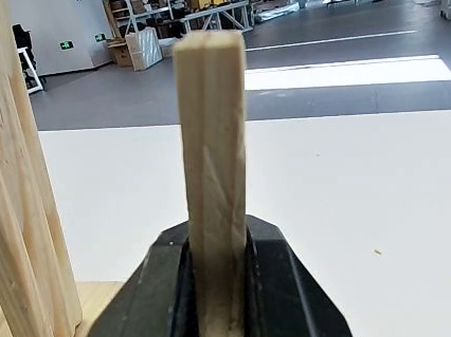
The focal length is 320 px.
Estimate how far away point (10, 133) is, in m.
0.133
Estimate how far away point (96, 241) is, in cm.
32.2
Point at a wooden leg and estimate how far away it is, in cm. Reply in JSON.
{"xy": [209, 57], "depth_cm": 6.0}
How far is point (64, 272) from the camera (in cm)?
17.9
